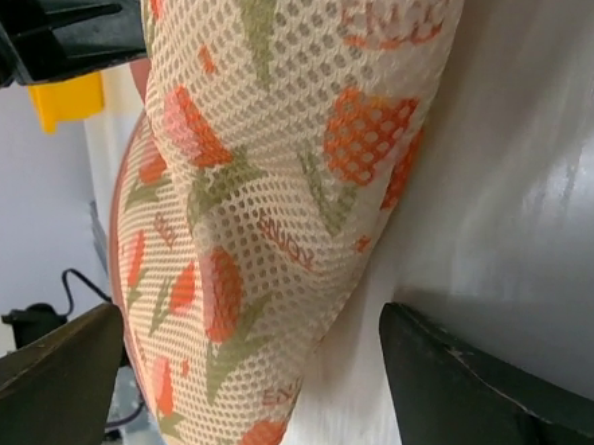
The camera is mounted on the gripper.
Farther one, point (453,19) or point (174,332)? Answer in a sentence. Point (174,332) is the farther one.
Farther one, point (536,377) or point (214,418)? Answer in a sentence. Point (214,418) is the farther one.
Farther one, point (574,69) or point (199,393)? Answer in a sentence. Point (199,393) is the farther one.
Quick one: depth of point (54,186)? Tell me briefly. Somewhere near 79.4 centimetres.
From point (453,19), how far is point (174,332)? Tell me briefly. 14.0 centimetres or so.
